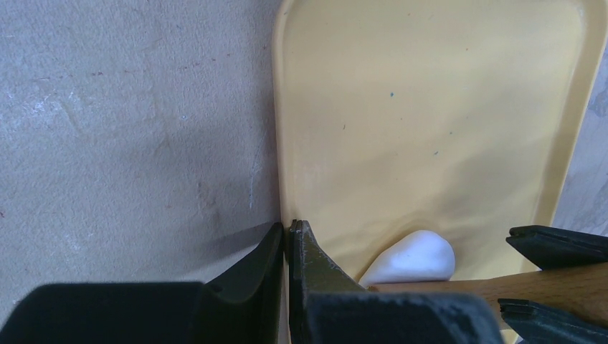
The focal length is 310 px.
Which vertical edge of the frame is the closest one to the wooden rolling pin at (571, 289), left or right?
right

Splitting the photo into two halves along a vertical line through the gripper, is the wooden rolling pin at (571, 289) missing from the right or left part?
left

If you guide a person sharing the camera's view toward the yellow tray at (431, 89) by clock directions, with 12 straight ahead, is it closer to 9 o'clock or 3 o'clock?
3 o'clock

